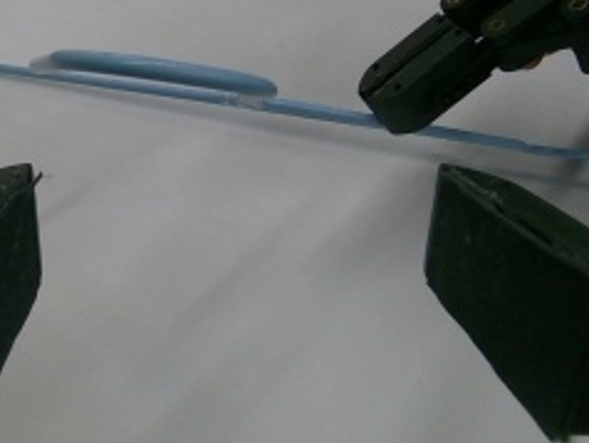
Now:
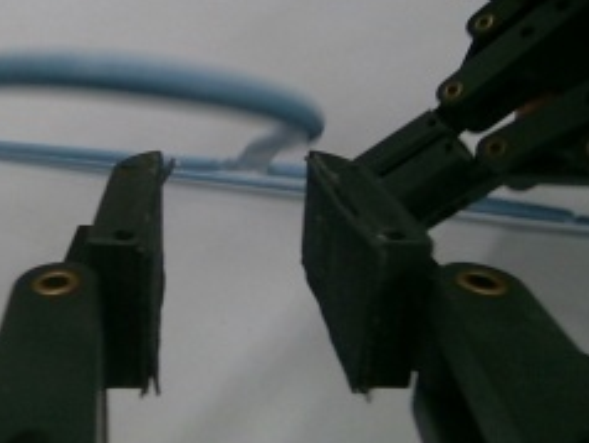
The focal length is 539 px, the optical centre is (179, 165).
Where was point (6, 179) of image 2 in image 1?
[57, 101]
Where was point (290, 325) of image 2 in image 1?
[294, 213]
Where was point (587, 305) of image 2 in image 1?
hidden
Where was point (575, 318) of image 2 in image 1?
hidden
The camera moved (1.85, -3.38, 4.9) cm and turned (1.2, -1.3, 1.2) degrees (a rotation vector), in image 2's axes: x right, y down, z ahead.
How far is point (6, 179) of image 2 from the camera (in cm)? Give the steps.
Same point in image 1: (57, 101)
Lens distortion: small
Corrected for the turn = (57, 101) rotated by (-1.2, 1.3, -1.2) degrees = (69, 115)
Shift in y = 115 - 179 = -64 px
Pixels from centre = 115 - 165 = -50 px
Depth = (focal length × move down - pixels from centre × move ahead) / shift = (539 × (-3.38) - (-50) × 4.9) / (-64) = (-1821.82 - (-245)) / (-64) = -1576.82 / (-64) = 24.6 cm
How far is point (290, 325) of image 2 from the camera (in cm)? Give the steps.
Same point in image 1: (294, 213)
Lens distortion: small
Corrected for the turn = (294, 213) rotated by (-1.2, 1.3, -1.2) degrees = (308, 222)
Shift in y = 222 - 325 = -103 px
Pixels from centre = 222 - 165 = 57 px
Depth = (focal length × move down - pixels from centre × move ahead) / shift = (539 × (-3.38) - 57 × 4.9) / (-103) = (-1821.82 - 279.3) / (-103) = -2101.12 / (-103) = 20.4 cm
